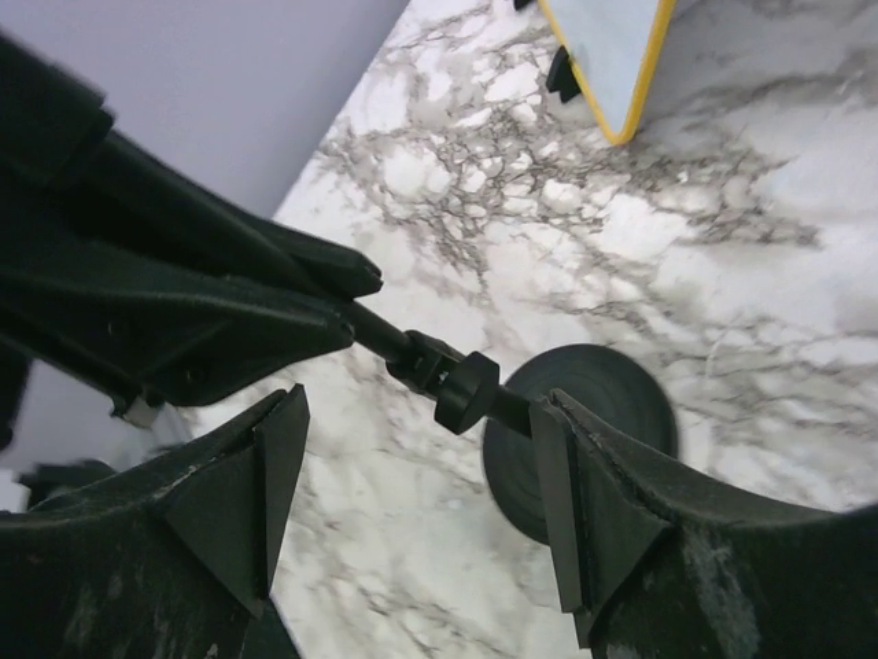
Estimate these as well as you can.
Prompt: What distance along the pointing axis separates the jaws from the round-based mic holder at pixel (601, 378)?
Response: Approx. 0.093 m.

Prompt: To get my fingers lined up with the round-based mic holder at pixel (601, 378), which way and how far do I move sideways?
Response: Right 0.095 m.

